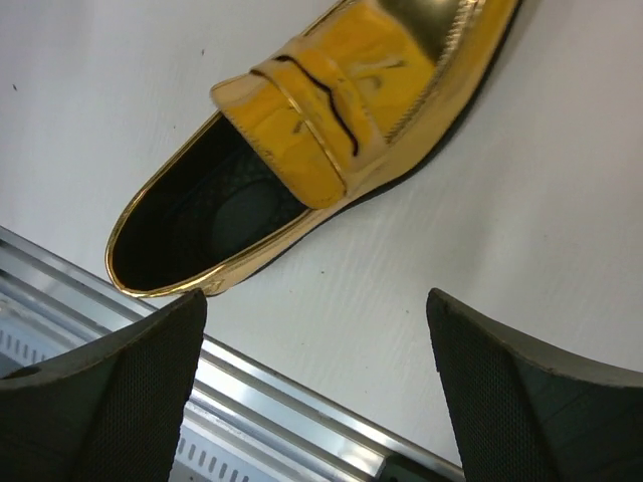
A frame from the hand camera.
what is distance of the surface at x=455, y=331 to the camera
11.6 centimeters.
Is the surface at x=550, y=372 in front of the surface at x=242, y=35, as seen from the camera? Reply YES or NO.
YES.
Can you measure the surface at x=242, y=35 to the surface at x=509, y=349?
26.3 centimeters.
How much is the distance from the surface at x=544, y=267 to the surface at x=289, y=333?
18.0 centimeters.
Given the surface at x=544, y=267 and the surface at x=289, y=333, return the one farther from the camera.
The surface at x=289, y=333.
